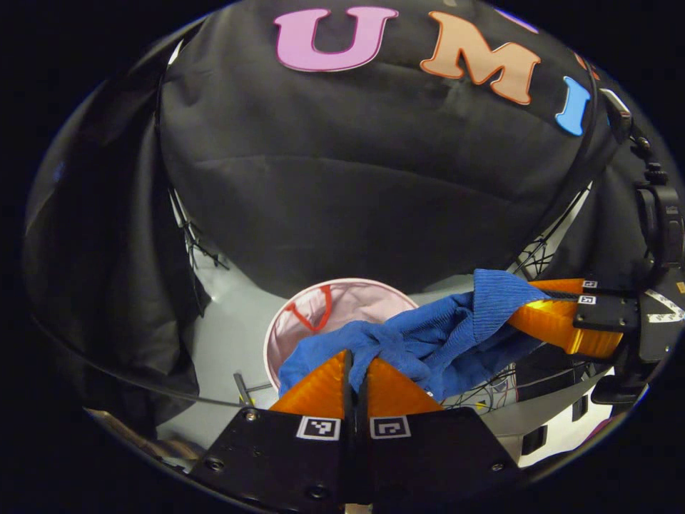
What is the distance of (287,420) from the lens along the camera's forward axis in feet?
0.191

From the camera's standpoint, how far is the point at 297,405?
2.94 inches

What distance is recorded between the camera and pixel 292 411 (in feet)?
0.230

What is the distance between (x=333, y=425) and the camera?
57 millimetres
